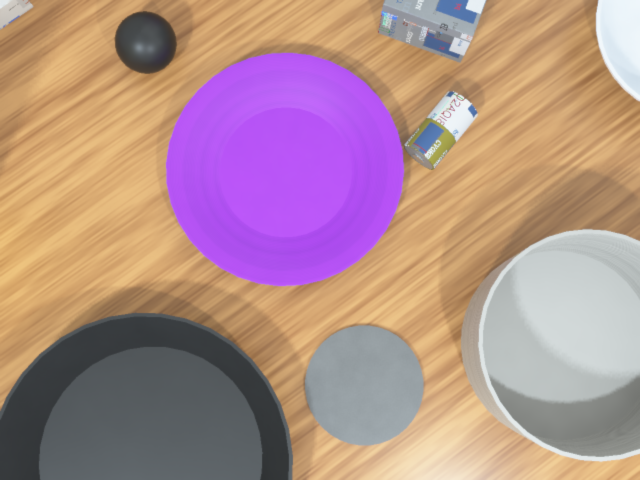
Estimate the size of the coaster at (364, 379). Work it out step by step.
Real size ~ 9.8 cm
Edge pixels: (364, 326), (364, 444)
Apparent size = 444 - 326 = 118 px
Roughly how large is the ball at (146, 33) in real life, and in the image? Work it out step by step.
Real size ~ 5.1 cm
Edge pixels: (146, 11), (146, 73)
Apparent size = 73 - 11 = 62 px
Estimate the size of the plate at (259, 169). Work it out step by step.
Real size ~ 20.1 cm
Edge pixels: (166, 169), (403, 169)
Apparent size = 403 - 166 = 237 px
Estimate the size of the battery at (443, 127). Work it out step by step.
Real size ~ 6.6 cm
Edge pixels: (416, 160), (466, 99)
Apparent size = sqrt((466 - 416)**2 + (160 - 99)**2) = 79 px
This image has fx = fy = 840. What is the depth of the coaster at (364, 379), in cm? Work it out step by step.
Distance from the camera = focal length * real size / apparent size = 840 * 9.8 / 118 = 69.8 cm
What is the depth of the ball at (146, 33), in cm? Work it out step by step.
Distance from the camera = focal length * real size / apparent size = 840 * 5.1 / 62 = 69.1 cm
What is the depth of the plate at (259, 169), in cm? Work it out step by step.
Distance from the camera = focal length * real size / apparent size = 840 * 20.1 / 237 = 71.2 cm
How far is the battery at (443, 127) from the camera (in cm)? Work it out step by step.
Distance from the camera = focal length * real size / apparent size = 840 * 6.6 / 79 = 70.2 cm
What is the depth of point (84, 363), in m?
0.70
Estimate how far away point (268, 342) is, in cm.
71.4
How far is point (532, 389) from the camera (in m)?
0.70
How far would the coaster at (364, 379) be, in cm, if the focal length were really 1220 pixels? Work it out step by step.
Distance from the camera = focal length * real size / apparent size = 1220 * 9.8 / 118 = 101.3 cm
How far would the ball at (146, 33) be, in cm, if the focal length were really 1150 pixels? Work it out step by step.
Distance from the camera = focal length * real size / apparent size = 1150 * 5.1 / 62 = 94.6 cm
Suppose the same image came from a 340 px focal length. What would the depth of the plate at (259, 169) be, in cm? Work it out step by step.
Distance from the camera = focal length * real size / apparent size = 340 * 20.1 / 237 = 28.8 cm
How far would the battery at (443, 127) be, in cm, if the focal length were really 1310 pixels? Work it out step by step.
Distance from the camera = focal length * real size / apparent size = 1310 * 6.6 / 79 = 109.4 cm
